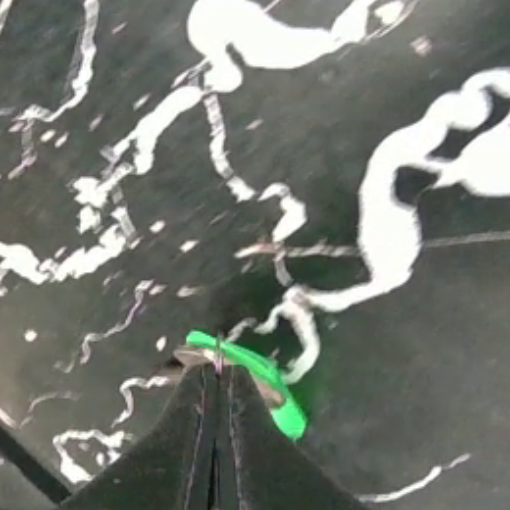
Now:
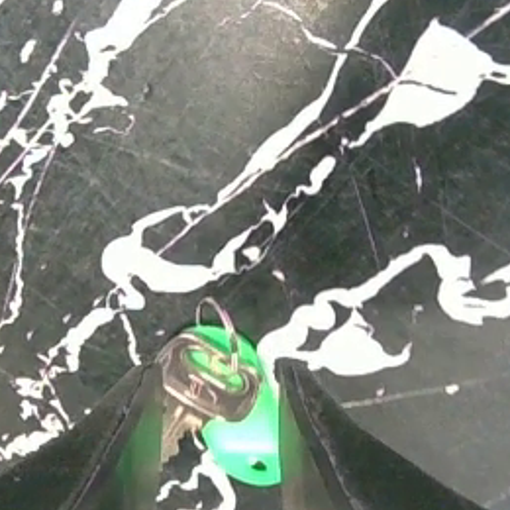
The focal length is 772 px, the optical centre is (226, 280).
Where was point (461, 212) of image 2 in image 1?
out of view
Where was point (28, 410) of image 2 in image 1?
[86, 222]
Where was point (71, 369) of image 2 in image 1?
[140, 170]
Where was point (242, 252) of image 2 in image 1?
[376, 10]
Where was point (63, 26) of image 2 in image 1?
out of view
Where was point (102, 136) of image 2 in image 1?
out of view
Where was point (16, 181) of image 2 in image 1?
out of view
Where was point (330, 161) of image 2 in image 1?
out of view
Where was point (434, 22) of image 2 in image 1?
out of view
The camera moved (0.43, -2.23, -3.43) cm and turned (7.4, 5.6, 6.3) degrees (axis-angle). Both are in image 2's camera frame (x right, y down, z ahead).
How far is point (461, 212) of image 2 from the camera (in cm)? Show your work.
Match in image 1: out of view, so can't triangulate
Depth by eye ≈ 14.0 cm
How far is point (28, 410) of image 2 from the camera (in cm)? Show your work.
Match in image 1: (86, 222)
Lens distortion: small
Without the rotation = (86, 222) rotated by (-7.4, -5.6, -6.3) degrees = (6, 342)
Shift in y = 342 − 410 = -68 px
Pixels from centre = 342 − 280 = 62 px
Depth = (focal length × move down − pixels from centre × move ahead) / shift = (772 × (-2.23) − 62 × (-3.43)) / (-68) = (-1721.56 − (-212.66)) / (-68) = -1508.9 / (-68) = 22.2 cm
